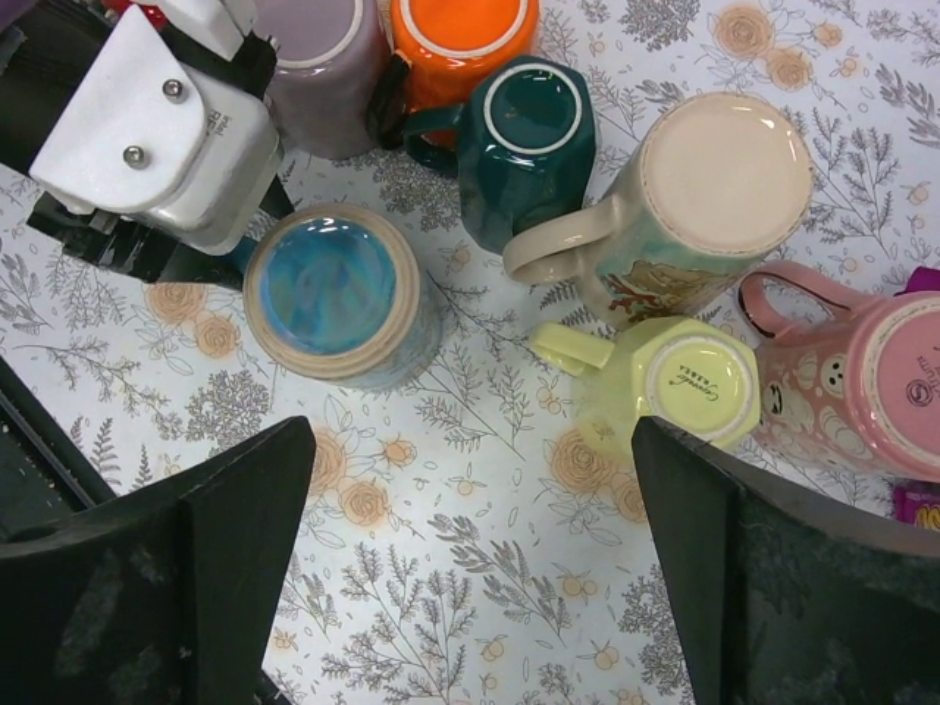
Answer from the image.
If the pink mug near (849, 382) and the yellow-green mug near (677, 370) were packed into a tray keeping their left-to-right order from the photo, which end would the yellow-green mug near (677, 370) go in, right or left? left
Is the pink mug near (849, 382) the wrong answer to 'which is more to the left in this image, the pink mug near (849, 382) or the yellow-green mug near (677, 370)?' yes
